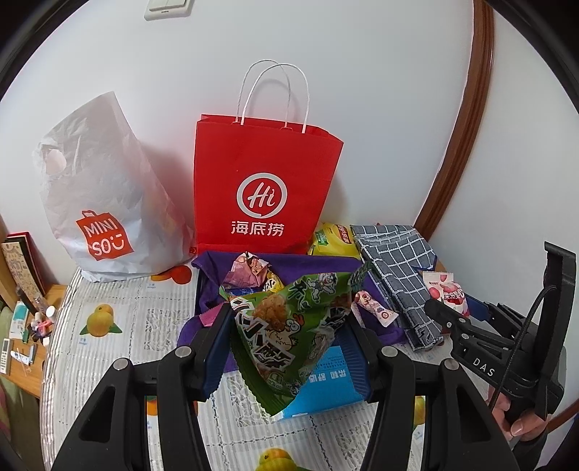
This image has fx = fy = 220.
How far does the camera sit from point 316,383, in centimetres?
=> 22.5 centimetres.
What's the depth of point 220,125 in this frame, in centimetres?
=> 26.4 centimetres.
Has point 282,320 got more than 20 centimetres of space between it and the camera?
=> No.
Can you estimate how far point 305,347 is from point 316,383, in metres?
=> 0.171 metres.
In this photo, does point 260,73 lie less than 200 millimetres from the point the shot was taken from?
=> No.
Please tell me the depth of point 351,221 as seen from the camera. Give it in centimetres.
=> 59.6 centimetres.
